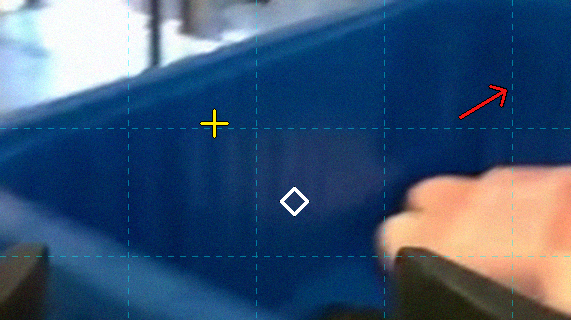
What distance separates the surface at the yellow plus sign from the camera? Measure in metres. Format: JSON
{"result_m": 0.410}
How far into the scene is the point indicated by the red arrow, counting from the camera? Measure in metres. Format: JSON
{"result_m": 0.714}
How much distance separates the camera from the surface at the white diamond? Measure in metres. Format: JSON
{"result_m": 0.508}
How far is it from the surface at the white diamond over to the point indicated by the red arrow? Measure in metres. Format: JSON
{"result_m": 0.299}
